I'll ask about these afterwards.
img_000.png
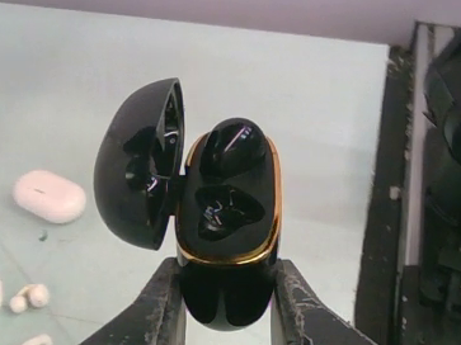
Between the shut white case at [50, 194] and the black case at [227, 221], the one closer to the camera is the black case.
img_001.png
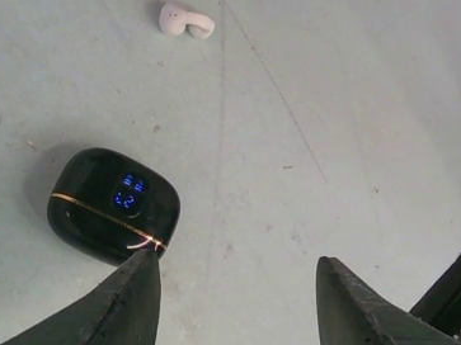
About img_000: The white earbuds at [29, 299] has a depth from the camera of sixteen inches.
